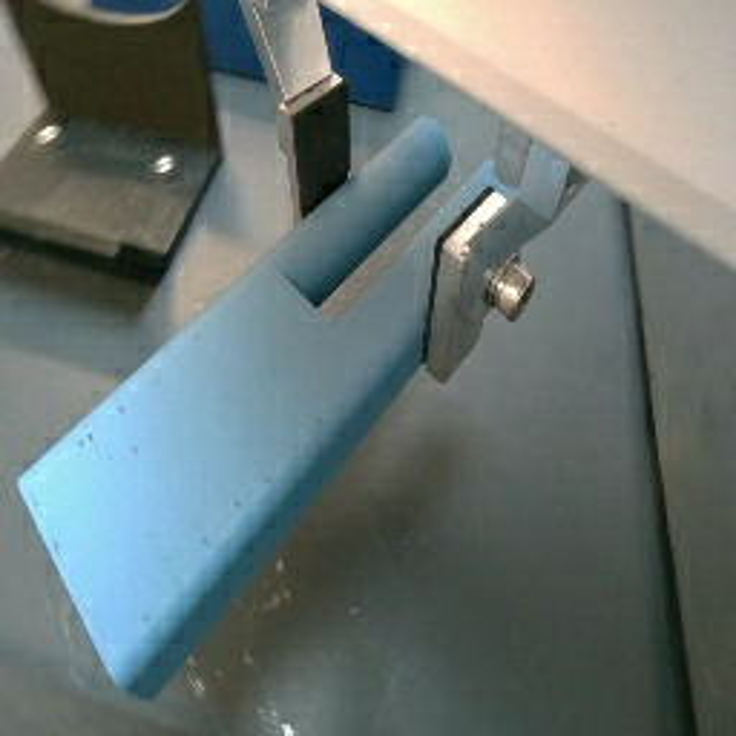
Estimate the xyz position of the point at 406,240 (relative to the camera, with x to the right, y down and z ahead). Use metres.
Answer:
(0.027, -0.055, 0.257)

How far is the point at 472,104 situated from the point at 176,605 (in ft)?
1.03

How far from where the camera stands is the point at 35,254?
9.44 inches

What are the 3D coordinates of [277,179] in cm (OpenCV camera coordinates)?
(-5.0, -8.7, 27.5)

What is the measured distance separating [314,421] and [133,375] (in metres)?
0.05

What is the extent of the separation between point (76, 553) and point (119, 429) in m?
0.02

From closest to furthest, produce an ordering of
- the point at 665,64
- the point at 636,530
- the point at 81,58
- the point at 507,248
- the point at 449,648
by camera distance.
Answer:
the point at 665,64, the point at 507,248, the point at 449,648, the point at 636,530, the point at 81,58

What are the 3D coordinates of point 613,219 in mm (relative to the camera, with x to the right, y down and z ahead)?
(157, -68, 274)

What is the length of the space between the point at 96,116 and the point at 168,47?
0.07 meters

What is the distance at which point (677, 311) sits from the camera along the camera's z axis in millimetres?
218

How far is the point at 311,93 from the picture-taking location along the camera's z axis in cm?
13.9

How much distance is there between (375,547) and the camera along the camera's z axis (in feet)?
0.59

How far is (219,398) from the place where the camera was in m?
0.12

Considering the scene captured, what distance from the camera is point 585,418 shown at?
0.21m

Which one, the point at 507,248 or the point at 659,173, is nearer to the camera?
the point at 659,173

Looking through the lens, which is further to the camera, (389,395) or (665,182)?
(389,395)

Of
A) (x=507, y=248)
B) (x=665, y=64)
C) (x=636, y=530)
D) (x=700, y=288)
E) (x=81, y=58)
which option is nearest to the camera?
(x=665, y=64)

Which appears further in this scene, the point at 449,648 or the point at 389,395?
the point at 449,648

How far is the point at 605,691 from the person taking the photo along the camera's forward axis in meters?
0.16

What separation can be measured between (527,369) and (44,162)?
28.7 cm

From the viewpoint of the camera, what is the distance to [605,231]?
270 mm

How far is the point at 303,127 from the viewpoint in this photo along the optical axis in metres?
0.14

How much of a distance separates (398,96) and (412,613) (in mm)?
265
